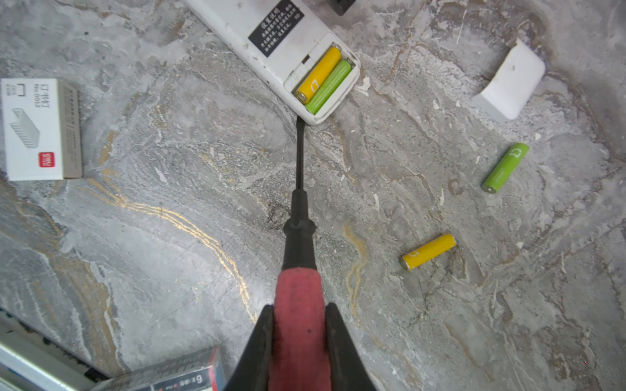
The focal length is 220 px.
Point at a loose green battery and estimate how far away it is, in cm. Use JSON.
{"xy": [505, 168], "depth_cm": 17.1}
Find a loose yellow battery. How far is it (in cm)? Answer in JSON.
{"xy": [428, 252], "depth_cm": 16.5}
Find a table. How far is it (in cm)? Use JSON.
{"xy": [169, 210], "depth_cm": 15.4}
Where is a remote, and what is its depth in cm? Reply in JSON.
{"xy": [260, 36], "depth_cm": 14.3}
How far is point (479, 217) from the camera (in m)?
0.18
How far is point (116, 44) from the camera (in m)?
0.15
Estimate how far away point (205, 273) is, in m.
0.16
